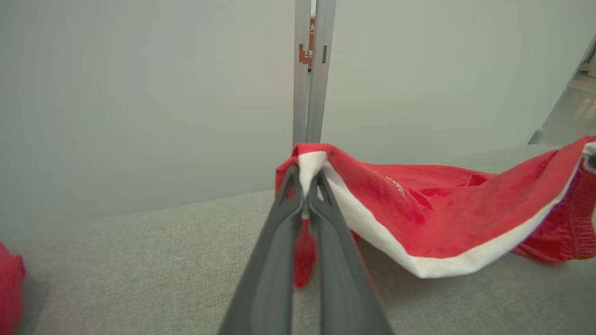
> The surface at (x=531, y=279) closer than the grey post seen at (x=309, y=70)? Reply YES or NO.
YES.
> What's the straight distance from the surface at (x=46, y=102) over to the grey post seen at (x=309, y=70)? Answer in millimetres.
488 mm or so.
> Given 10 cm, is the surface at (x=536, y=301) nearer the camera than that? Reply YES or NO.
NO.
